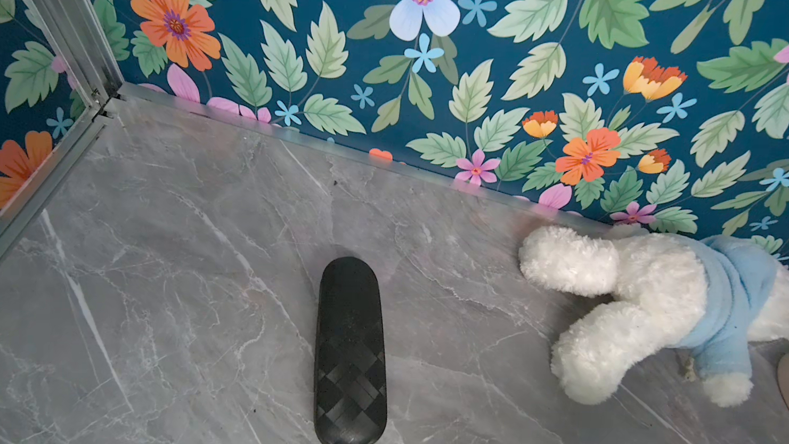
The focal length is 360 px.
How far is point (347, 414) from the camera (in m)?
0.287
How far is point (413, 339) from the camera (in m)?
0.365
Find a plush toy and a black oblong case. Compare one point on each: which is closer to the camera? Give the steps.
Plush toy: at (707, 295), depth ~ 35.1 cm
Black oblong case: at (348, 338), depth ~ 31.2 cm
Comparison: 31.2 < 35.1
Answer: black oblong case
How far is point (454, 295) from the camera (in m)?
0.401
